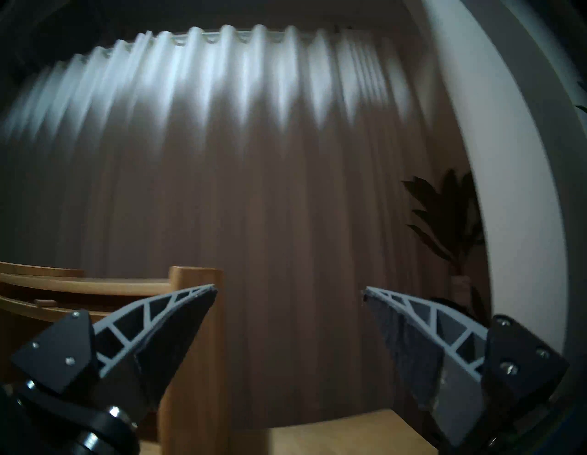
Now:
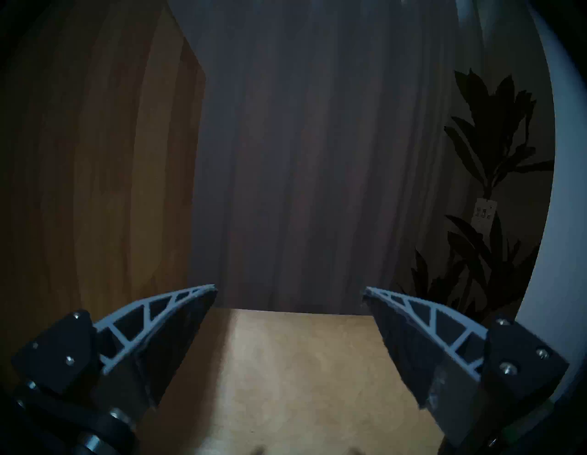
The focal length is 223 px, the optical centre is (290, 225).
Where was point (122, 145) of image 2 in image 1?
[202, 362]
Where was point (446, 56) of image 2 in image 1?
[396, 159]
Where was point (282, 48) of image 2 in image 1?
[266, 194]
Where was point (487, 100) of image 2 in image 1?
[435, 197]
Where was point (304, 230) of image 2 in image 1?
[315, 338]
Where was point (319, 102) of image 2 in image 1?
[303, 229]
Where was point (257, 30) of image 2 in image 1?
[245, 183]
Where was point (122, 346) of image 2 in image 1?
on the gripper
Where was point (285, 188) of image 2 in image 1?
[291, 304]
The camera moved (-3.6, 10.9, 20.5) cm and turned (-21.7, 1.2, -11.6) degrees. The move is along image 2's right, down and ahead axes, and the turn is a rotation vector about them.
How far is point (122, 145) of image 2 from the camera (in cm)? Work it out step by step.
In image 1: (202, 362)
Lens distortion: too large to triangulate
Estimated depth ≈ 15.5 cm
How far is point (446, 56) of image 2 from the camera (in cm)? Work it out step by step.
In image 1: (396, 159)
Lens distortion: too large to triangulate
Estimated depth ≈ 87.4 cm
